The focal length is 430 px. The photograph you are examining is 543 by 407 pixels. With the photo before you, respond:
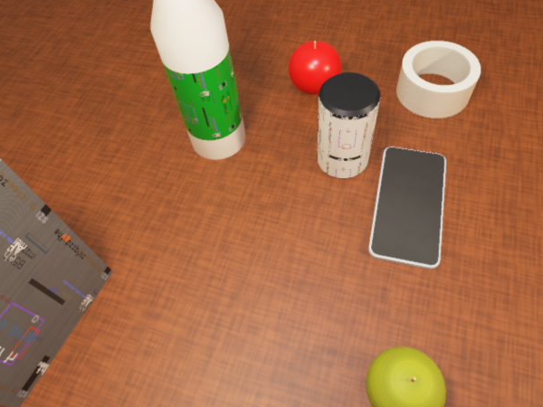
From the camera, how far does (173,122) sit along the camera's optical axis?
0.623 m

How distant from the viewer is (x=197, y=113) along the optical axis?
0.507 m

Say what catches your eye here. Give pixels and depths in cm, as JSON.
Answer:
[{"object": "can", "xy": [346, 123], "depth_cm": 45.9}, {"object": "phone", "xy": [409, 208], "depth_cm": 51.2}]

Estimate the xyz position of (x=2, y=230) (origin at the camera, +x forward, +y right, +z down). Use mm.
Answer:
(343, -214, 21)

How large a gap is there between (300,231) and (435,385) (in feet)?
0.721

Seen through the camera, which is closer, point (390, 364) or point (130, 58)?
point (390, 364)

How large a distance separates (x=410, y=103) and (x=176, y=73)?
0.321 metres

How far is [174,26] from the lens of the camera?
1.359 ft

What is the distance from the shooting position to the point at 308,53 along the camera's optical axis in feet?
1.902

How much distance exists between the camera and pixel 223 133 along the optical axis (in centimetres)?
54.2

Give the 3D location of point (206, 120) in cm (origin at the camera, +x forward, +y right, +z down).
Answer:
(51.6, -7.8, -10.0)

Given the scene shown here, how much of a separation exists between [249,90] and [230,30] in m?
0.150

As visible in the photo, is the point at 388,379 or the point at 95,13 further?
the point at 95,13

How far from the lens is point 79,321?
0.478 metres

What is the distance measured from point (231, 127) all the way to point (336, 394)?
0.328 metres

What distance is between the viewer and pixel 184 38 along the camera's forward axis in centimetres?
42.0

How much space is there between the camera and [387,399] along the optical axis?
1.197 feet

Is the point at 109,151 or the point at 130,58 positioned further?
the point at 130,58
